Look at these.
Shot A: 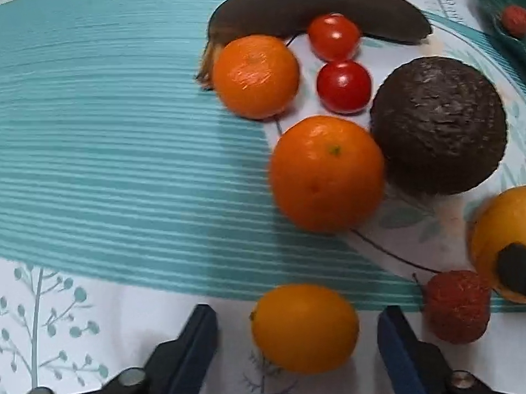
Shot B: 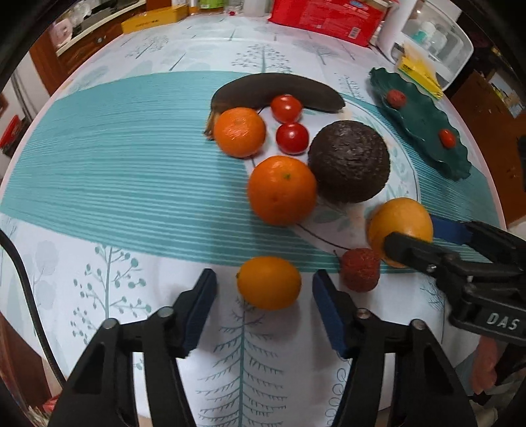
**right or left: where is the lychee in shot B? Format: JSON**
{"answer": "right"}

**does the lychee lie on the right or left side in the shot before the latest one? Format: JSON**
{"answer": "right"}

